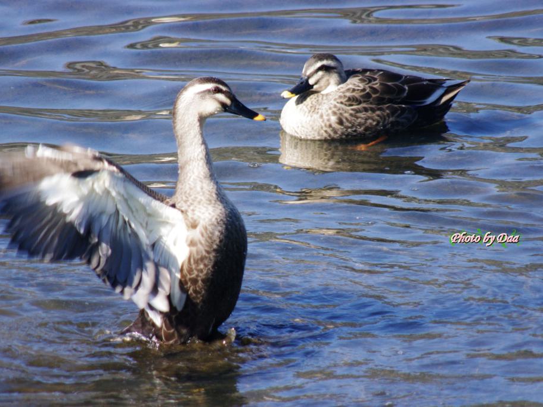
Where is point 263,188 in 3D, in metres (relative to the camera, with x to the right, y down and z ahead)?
(-0.07, -0.13, 15.94)

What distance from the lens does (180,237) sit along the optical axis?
10.4 m

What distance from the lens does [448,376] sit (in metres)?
9.61

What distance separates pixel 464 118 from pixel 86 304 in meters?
8.04

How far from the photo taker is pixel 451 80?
19834 mm

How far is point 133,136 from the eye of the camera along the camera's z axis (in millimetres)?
18746

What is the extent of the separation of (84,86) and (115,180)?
1262 cm

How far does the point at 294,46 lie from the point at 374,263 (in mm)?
11858

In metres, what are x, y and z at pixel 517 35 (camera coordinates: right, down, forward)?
(3.30, -2.25, 24.51)

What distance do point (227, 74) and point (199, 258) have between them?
474 inches

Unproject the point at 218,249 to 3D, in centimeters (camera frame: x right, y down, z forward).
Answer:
(-30, 27, 1048)

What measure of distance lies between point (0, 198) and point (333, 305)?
3202mm

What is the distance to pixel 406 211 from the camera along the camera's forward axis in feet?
47.6

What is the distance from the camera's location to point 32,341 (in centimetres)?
1106

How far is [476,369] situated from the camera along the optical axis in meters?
9.71

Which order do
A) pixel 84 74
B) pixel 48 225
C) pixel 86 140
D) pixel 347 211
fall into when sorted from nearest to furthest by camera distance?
pixel 48 225 < pixel 347 211 < pixel 86 140 < pixel 84 74

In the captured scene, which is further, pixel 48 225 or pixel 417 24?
pixel 417 24

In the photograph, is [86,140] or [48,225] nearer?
[48,225]

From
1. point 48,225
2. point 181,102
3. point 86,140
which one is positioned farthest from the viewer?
point 86,140

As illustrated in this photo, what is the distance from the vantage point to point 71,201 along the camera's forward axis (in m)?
9.40

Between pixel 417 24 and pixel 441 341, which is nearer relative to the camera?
pixel 441 341

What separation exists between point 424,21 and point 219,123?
704 centimetres

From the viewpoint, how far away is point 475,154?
17.1 meters
